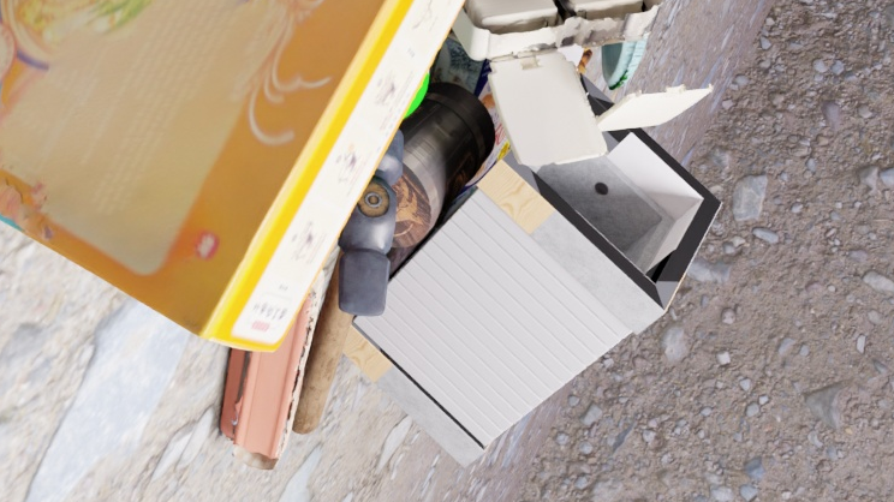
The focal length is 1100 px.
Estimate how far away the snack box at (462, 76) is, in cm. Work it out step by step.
Edge pixels: (449, 36), (477, 184)
Actual size ~ 12.7 cm
Apparent size = sqrt((477 - 449)**2 + (184 - 36)**2) = 151 px
Depth = focal length * actual size / apparent size = 1100 * 12.7 / 151 = 92.5 cm
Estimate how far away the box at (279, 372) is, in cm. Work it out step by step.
Edge pixels: (311, 290), (267, 469)
Actual size ~ 12.3 cm
Apparent size = sqrt((311 - 267)**2 + (469 - 290)**2) = 184 px
Depth = focal length * actual size / apparent size = 1100 * 12.3 / 184 = 73.5 cm
